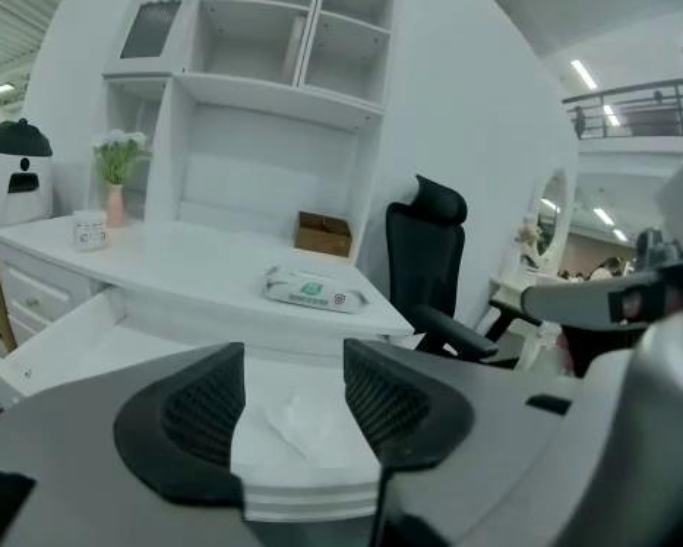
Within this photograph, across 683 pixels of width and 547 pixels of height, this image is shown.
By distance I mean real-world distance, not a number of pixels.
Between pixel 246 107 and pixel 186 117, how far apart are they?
0.234 metres

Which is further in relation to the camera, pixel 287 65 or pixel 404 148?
pixel 404 148

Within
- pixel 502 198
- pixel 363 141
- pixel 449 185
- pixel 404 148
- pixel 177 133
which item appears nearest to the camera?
pixel 177 133

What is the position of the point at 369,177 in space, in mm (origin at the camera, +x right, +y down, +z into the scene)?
(98, -308, 680)

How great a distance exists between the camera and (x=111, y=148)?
0.341 m

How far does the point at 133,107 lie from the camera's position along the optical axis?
46.8cm

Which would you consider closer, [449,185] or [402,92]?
[402,92]

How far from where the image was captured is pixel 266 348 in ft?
1.397

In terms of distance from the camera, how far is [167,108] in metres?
0.423

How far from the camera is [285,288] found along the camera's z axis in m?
0.359

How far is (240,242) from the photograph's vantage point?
643 millimetres

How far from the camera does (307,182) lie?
828mm

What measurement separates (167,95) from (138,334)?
68.1 cm

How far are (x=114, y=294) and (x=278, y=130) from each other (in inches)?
30.53

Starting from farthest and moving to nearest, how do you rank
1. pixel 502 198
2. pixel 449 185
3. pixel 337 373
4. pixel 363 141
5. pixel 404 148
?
1. pixel 502 198
2. pixel 449 185
3. pixel 404 148
4. pixel 363 141
5. pixel 337 373

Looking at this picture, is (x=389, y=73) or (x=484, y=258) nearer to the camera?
(x=389, y=73)

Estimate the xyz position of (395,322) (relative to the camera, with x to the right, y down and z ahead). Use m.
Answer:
(0.102, 0.093, 0.421)

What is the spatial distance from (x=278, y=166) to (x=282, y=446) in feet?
2.797

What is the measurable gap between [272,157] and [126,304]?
0.708 meters

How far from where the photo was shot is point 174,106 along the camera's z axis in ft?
1.475

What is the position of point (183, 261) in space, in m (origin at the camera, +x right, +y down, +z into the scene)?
(-0.333, -0.018, 0.394)

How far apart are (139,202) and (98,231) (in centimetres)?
36.1

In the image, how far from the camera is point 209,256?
459mm
